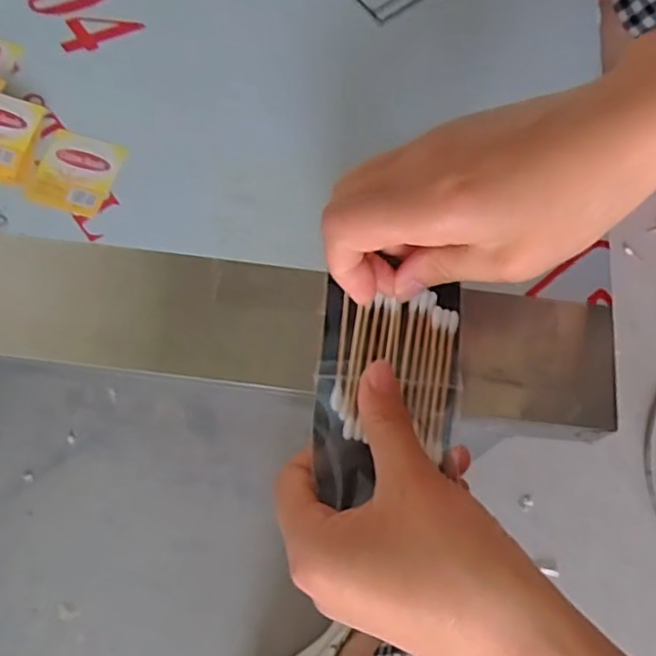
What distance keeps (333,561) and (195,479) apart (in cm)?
52.2

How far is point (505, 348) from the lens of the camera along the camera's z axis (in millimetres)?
287

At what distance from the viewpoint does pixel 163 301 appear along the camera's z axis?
0.292m

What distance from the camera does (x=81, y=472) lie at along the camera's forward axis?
0.703 metres

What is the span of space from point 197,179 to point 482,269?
15.6 centimetres

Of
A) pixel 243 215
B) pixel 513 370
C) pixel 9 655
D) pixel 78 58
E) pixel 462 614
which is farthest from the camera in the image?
pixel 9 655

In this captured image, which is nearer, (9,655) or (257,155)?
(257,155)

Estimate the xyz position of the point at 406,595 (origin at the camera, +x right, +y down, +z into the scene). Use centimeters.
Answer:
(2.6, 8.9, 20.9)

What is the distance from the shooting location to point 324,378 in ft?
0.907

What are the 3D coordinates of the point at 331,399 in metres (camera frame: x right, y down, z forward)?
(0.002, 0.031, 0.275)

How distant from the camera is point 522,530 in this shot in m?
0.702

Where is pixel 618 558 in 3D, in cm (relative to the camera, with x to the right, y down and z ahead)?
(31.7, 25.2, 68.3)

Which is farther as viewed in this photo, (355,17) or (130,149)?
(355,17)

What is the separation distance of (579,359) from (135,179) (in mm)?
232

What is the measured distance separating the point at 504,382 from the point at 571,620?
0.108m

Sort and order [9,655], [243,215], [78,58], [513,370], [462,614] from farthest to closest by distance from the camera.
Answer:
[9,655], [78,58], [243,215], [513,370], [462,614]

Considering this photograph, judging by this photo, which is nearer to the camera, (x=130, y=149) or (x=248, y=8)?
(x=130, y=149)

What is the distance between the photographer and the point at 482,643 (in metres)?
0.197

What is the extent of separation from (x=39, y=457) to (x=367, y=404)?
1.884 ft

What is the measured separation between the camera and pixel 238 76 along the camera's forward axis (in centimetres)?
34.6

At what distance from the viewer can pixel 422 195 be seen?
22.2 cm

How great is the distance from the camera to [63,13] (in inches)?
13.88

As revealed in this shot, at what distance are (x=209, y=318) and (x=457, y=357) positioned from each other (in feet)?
0.376
